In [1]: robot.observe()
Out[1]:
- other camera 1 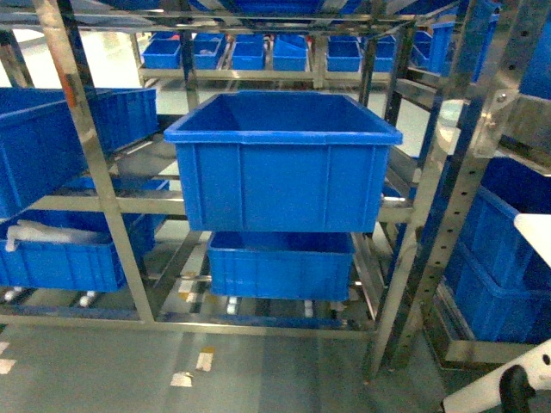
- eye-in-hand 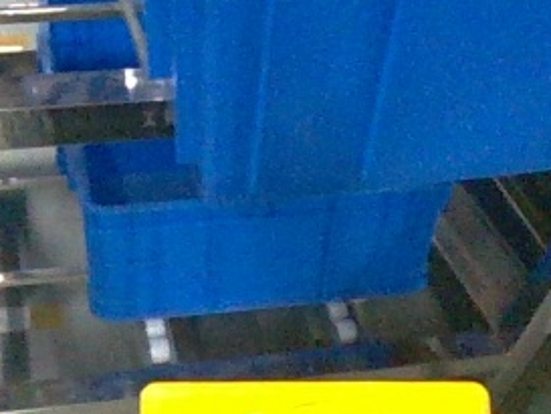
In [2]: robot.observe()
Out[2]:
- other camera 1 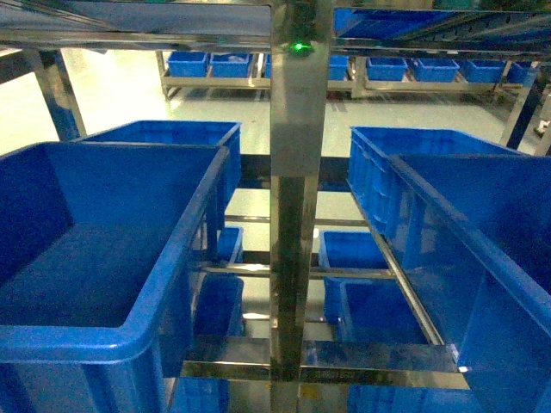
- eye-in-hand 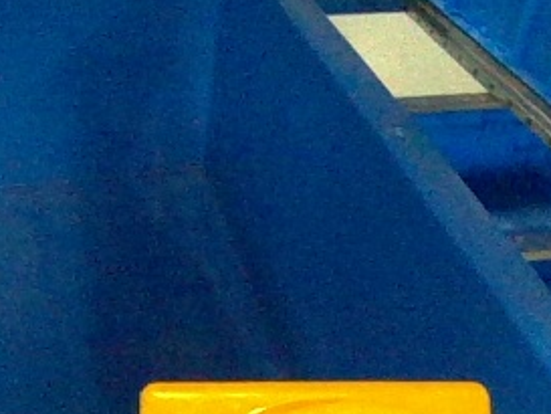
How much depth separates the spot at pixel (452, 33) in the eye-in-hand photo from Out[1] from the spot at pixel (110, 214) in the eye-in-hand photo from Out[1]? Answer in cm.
around 41.2 cm

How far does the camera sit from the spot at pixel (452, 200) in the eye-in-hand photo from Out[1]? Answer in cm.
around 119.4 cm

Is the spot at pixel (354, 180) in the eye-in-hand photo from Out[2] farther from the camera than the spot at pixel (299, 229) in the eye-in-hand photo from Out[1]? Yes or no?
no

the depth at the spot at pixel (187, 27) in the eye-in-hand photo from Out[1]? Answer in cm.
around 42.8 cm

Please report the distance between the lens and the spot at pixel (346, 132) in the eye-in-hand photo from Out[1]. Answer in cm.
around 46.6 cm

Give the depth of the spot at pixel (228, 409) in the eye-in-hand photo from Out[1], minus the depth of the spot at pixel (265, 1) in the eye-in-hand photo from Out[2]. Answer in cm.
-36.4 cm

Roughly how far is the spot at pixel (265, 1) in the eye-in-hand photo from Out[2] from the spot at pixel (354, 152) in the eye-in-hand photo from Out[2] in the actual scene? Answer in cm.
around 13.4 cm

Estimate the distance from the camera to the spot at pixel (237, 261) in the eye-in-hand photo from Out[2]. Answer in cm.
around 51.0 cm

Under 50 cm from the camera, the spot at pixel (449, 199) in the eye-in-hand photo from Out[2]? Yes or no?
yes

